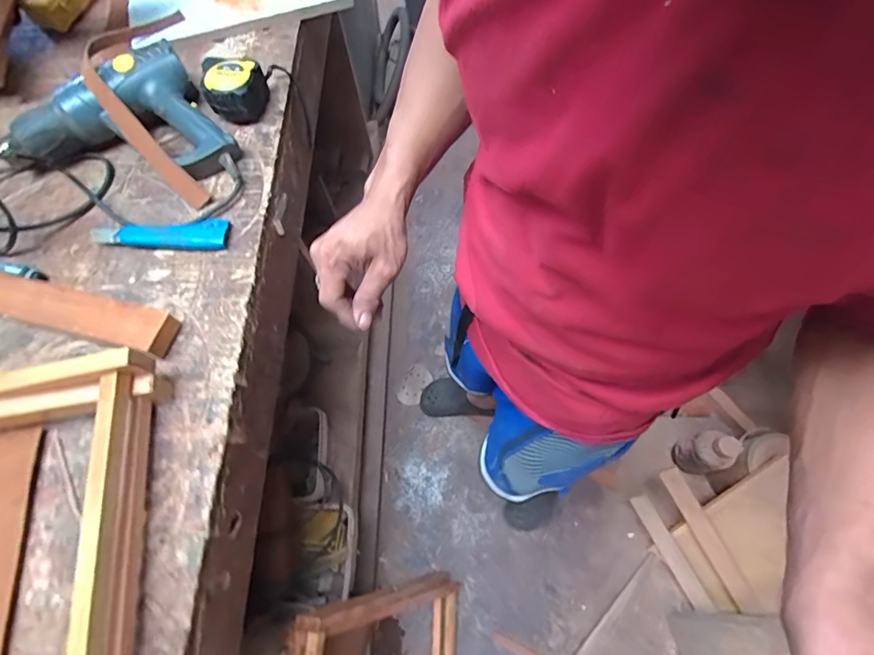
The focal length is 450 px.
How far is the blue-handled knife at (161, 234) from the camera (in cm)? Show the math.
Edge pixels: (92, 234), (228, 234)
Real size across the line of sight ≈ 16.7 cm
Size in the image = 228 - 92 = 136 px
Depth = focal length × real size / size in the image = 450 × 16.7 / 136 = 55.3 cm
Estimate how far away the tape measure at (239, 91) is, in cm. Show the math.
Edge pixels: (201, 90), (269, 90)
Real size across the line of sight ≈ 9.3 cm
Size in the image = 269 - 201 = 68 px
Depth = focal length × real size / size in the image = 450 × 9.3 / 68 = 61.5 cm
